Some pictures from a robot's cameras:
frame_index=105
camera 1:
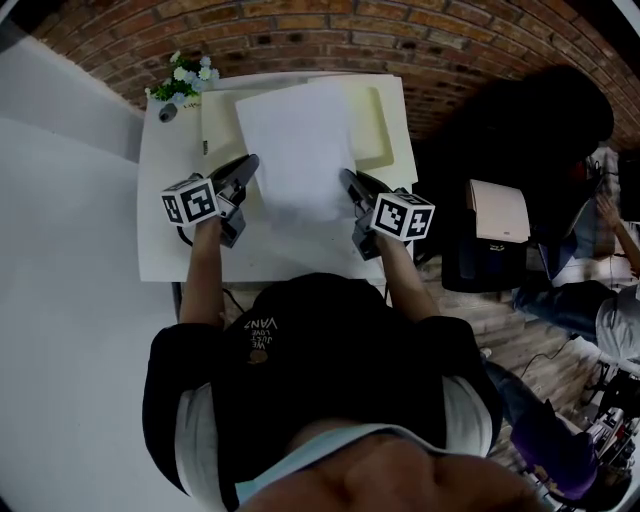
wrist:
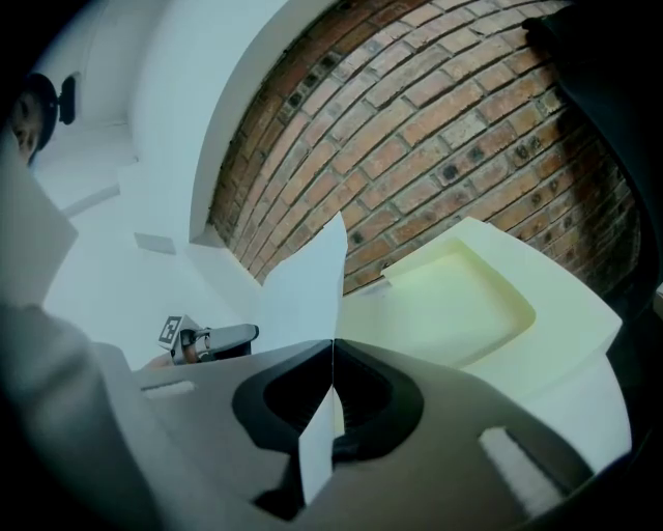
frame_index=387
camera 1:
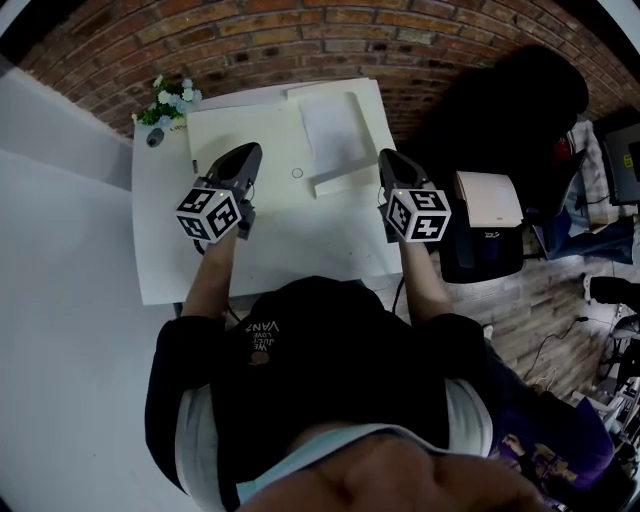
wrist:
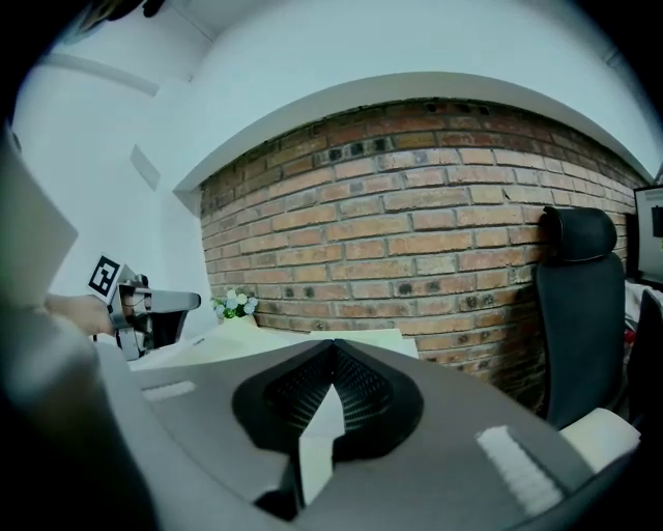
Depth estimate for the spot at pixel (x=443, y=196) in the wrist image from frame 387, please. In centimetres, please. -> The spot at pixel (x=443, y=196) in the wrist image from frame 387 sits 34.2 centimeters from the camera.
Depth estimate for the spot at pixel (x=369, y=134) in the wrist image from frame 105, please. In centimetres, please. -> Seen from the camera, the spot at pixel (x=369, y=134) in the wrist image from frame 105 lies at a depth of 30.0 centimeters.
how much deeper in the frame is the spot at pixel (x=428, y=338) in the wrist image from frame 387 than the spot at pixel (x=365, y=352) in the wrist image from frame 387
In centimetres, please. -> Taking the spot at pixel (x=365, y=352) in the wrist image from frame 387 as the reference, the spot at pixel (x=428, y=338) in the wrist image from frame 387 is farther away by 30.2 centimeters.
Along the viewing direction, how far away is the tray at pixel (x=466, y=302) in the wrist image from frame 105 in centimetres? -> The tray at pixel (x=466, y=302) in the wrist image from frame 105 sits 20.4 centimeters from the camera.
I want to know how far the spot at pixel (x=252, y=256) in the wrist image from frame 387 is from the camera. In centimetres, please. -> The camera is separated from the spot at pixel (x=252, y=256) in the wrist image from frame 387 by 55.2 centimeters.
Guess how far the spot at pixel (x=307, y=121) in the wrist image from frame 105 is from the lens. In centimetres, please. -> Seen from the camera, the spot at pixel (x=307, y=121) in the wrist image from frame 105 lies at a depth of 32.8 centimeters.
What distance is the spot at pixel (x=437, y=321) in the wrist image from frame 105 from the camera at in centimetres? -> From where the picture was taken, the spot at pixel (x=437, y=321) in the wrist image from frame 105 is about 22.7 centimeters away.
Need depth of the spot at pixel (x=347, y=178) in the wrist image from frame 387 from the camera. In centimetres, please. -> The z-distance from the camera to the spot at pixel (x=347, y=178) in the wrist image from frame 387 is 41.4 centimeters.
